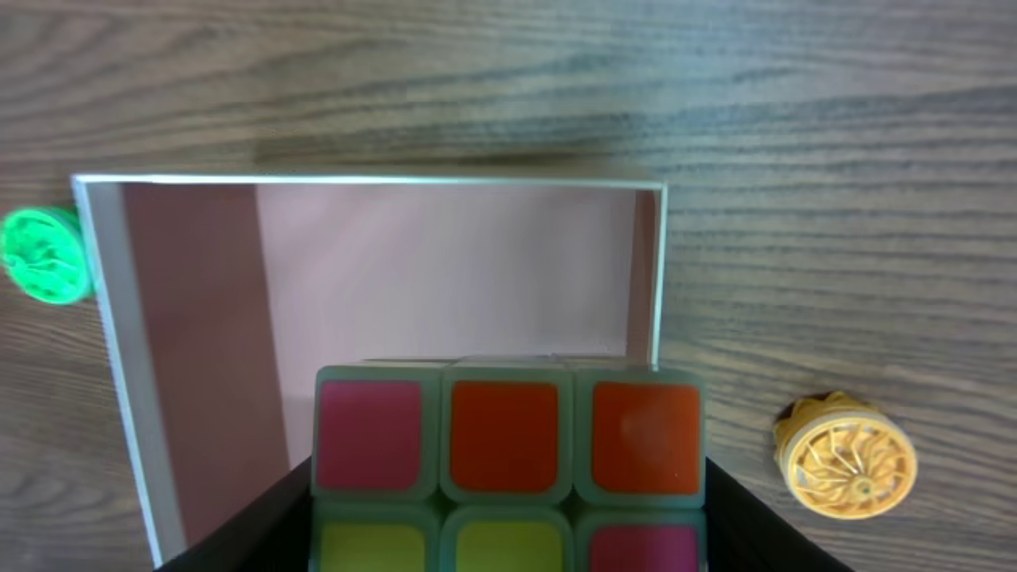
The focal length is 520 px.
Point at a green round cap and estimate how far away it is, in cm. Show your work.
Pixel: (43, 255)
Edge pixels: (34, 208), (52, 303)
Size in the image = √((52 − 34)² + (303 − 208)²) = 97 px
Real size ≈ 5.1 cm
Distance = focal length × real size / size in the image = 520 × 5.1 / 97 = 27.3 cm
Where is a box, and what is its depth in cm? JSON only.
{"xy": [277, 275], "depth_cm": 27.0}
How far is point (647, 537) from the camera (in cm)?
7.0
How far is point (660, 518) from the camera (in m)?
0.070
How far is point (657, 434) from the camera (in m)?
0.070
